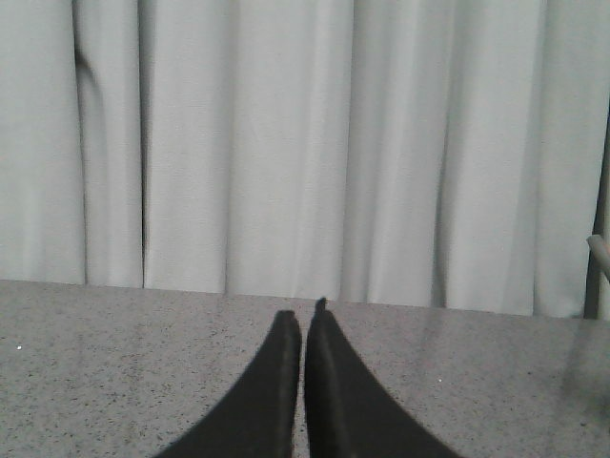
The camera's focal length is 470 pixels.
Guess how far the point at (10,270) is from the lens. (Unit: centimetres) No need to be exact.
around 60 centimetres

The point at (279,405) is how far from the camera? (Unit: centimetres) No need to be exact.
around 7 centimetres

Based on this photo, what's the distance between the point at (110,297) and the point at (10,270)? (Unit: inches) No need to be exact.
around 5 inches

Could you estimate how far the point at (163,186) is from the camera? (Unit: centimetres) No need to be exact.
around 59 centimetres

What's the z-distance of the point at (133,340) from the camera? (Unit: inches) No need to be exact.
around 19 inches

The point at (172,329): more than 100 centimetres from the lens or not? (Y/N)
N

